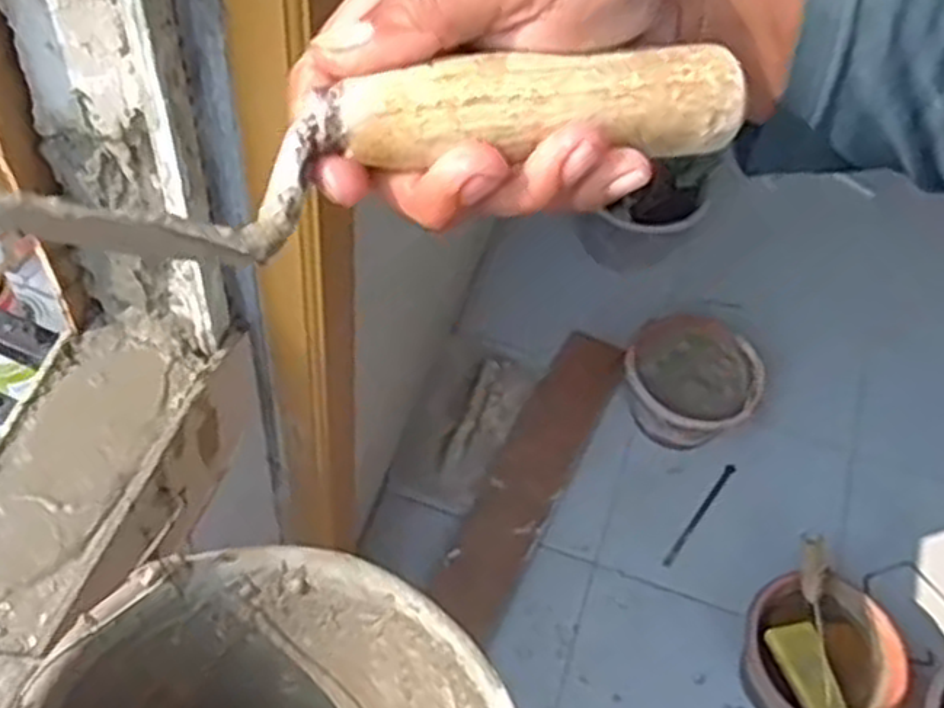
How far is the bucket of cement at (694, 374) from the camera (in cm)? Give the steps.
Opposite edges: (624, 382), (766, 382)
Actual size ≈ 26.8 cm
Apparent size = 766 − 624 = 142 px
Focal length ≈ 990 px
Distance = focal length × actual size / apparent size = 990 × 26.8 / 142 = 186.8 cm
